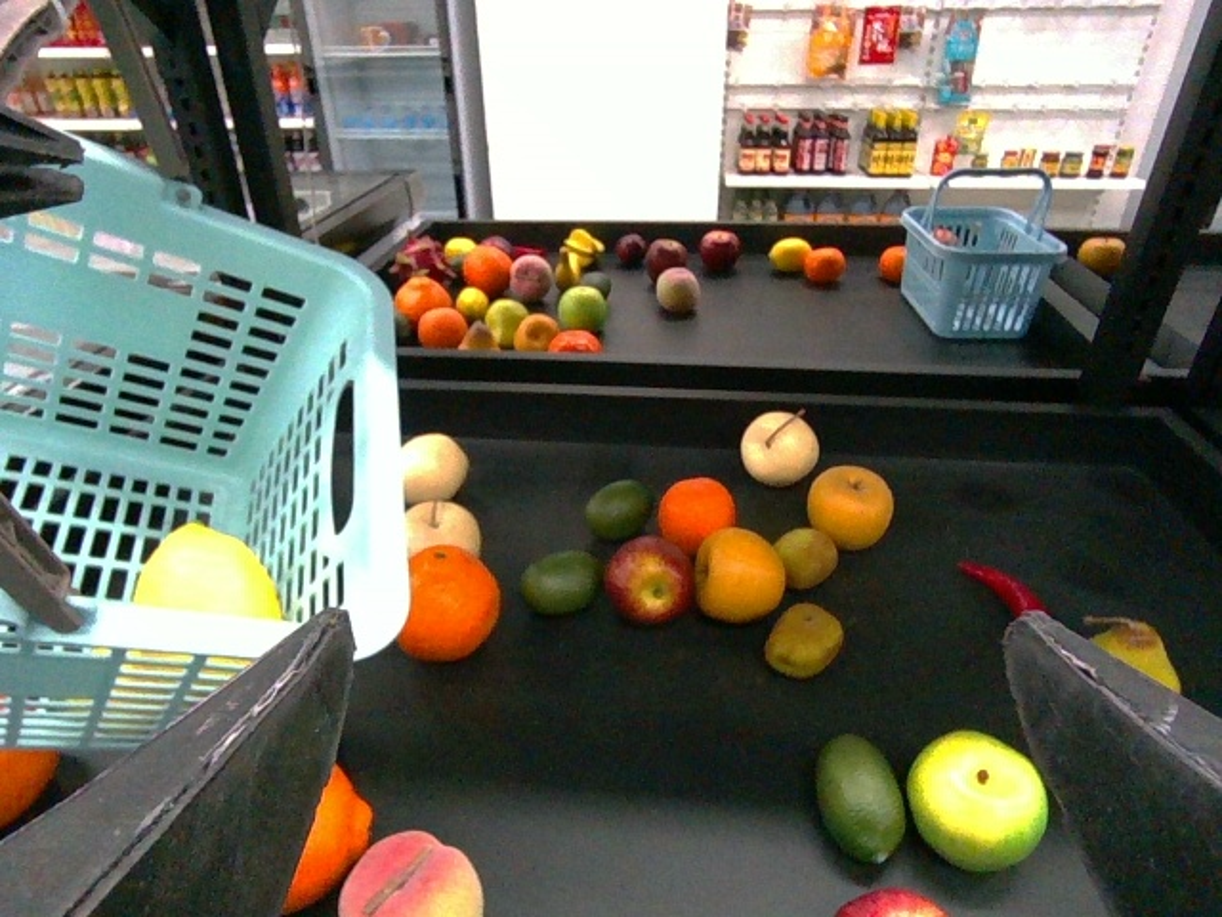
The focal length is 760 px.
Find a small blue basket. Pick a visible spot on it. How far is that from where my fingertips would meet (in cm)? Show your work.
Where the fingertips would meet: pixel (671, 638), depth: about 10.0 cm
Small blue basket: pixel (978, 268), depth: about 126.7 cm
Forward = object depth - fingertip depth = 126.7 - 10.0 = 116.7 cm
Right of the fingertips: about 60.8 cm
Down from the fingertips: about -35.7 cm
Distance = sqrt(forward^2 + right^2 + down^2) = sqrt(116.7^2 + 60.8^2 + (-35.7)^2) = 136.3 cm
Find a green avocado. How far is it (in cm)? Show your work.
Pixel: (860, 799)
Edges: (820, 809), (900, 789)
Size in pixels = sqrt((900 - 820)^2 + (809 - 789)^2) = 82 px
Real size: about 5.5 cm
Depth = focal length * real size / size in pixels = 760 * 5.5 / 82 = 51.0 cm
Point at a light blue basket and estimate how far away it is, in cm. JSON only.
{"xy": [193, 344], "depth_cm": 50.3}
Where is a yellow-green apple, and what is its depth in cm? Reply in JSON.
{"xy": [974, 799], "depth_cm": 48.9}
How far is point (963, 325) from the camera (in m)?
1.32
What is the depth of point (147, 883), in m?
0.06
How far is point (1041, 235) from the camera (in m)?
1.38
